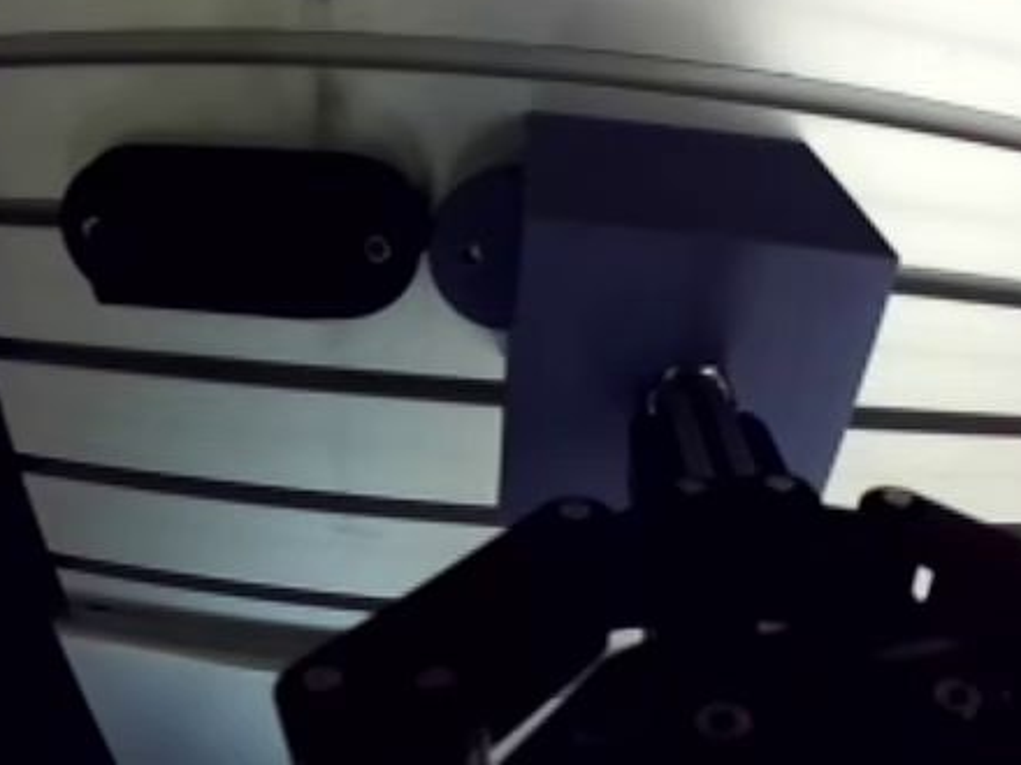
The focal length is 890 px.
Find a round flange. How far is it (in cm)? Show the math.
Position in the image: (472, 277)
Endpoints: (471, 320), (480, 171)
Size in pixels = sqrt((480 - 471)^2 + (320 - 171)^2) = 149 px
True size: about 4.0 cm
Depth = focal length * true size / size in pixels = 890 * 4.0 / 149 = 23.9 cm
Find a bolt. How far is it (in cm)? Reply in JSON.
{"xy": [699, 409], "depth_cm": 16.5}
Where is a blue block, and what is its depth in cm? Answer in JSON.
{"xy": [683, 265], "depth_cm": 16.7}
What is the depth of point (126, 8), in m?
0.203
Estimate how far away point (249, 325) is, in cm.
25.3
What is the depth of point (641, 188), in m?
0.181
